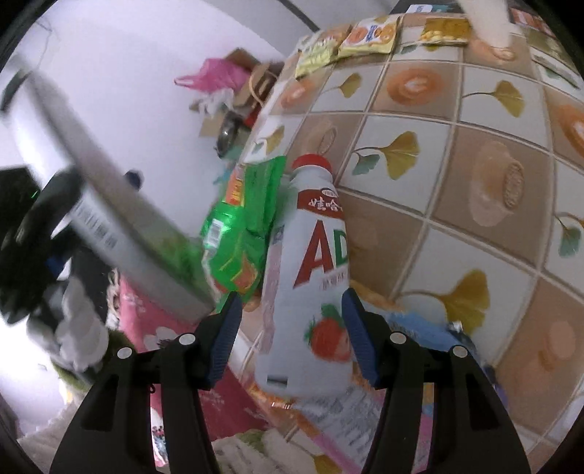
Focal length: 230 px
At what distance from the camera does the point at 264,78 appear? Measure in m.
approximately 0.772 m
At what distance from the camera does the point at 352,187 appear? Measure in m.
approximately 0.196 m
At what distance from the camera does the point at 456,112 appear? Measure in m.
approximately 0.131 m
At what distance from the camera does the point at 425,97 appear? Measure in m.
approximately 0.155 m
